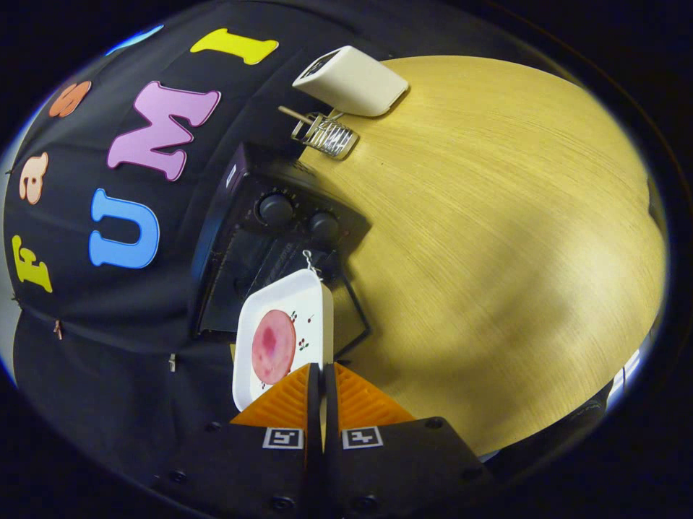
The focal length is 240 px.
spatial distance the wooden worktop at x=507, y=252 to the spot at x=155, y=202 (inches): 35.1
spatial distance the spot at x=462, y=239 to the spot at x=415, y=378 (inches): 7.1
spatial distance the spot at x=483, y=210 to the spot at x=486, y=379 (inches): 7.6
spatial distance the spot at x=337, y=170 to the spot at x=383, y=362 (inches): 15.8
